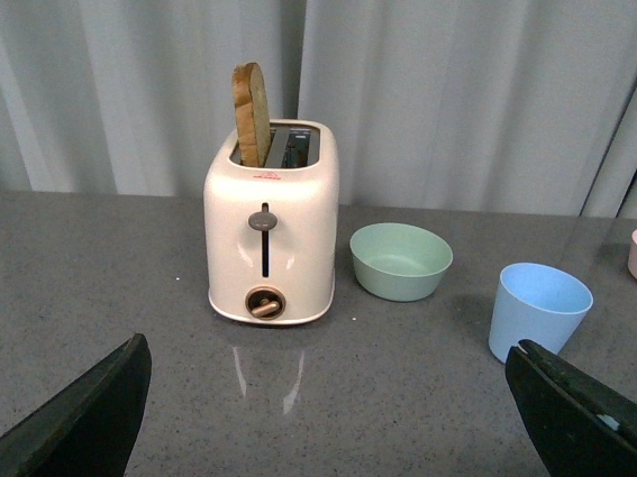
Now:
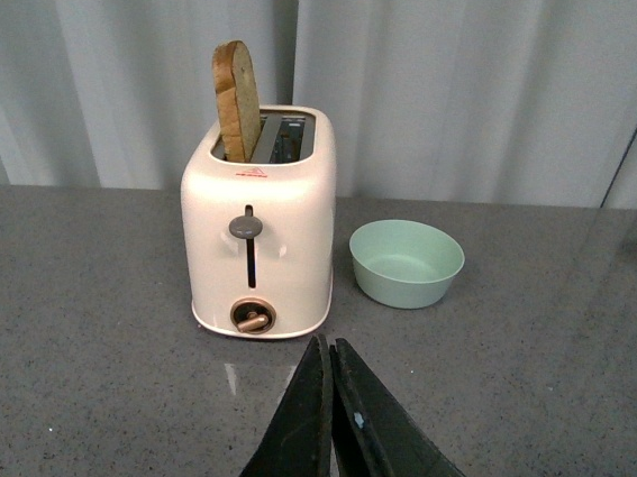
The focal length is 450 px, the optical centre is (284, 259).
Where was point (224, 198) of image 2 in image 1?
[242, 196]
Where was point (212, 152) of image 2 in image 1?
[230, 157]
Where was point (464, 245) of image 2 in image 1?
[453, 246]
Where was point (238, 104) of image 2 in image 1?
[254, 118]
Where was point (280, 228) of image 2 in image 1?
[291, 223]
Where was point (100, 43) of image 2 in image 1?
[123, 62]
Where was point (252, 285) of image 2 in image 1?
[265, 275]
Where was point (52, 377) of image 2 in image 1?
[85, 357]
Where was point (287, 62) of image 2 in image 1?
[292, 80]
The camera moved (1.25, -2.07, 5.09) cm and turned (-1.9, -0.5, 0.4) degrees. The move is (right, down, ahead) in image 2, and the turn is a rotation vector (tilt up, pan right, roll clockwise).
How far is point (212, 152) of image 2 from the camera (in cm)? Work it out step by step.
Same point in image 1: (230, 157)
Lens distortion: small
With the camera's turn undone = (230, 157) rotated by (1.9, 0.5, -0.4) degrees = (233, 142)
Parallax in x = 233 - 212 = 21 px
Pixels from centre = 233 - 284 = -51 px
Depth = (focal length * move right - pixels from centre * move ahead) / parallax = (450 * 1.25 - (-51) * 5.09) / 21 = (562.5 - (-259.59)) / 21 = 822.09 / 21 = 39.1 cm
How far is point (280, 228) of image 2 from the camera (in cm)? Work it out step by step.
Same point in image 1: (291, 223)
Lens distortion: small
With the camera's turn undone = (291, 223) rotated by (1.9, 0.5, -0.4) degrees = (295, 208)
Parallax in y = 208 - 228 = -20 px
Pixels from centre = 208 - 259 = -51 px
Depth = (focal length * move down - pixels from centre * move ahead) / parallax = (450 * (-2.07) - (-51) * 5.09) / (-20) = (-931.5 - (-259.59)) / (-20) = -671.91 / (-20) = 33.6 cm
